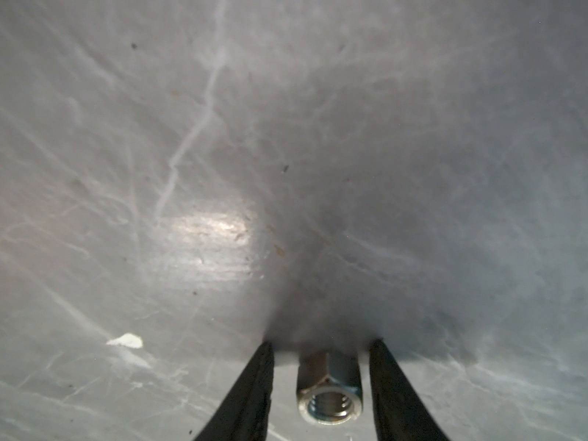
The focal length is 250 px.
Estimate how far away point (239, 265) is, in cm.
8.2
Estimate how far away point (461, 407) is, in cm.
10.8
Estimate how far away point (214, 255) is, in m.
0.080
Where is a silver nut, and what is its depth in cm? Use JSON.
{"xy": [330, 394], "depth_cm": 9.1}
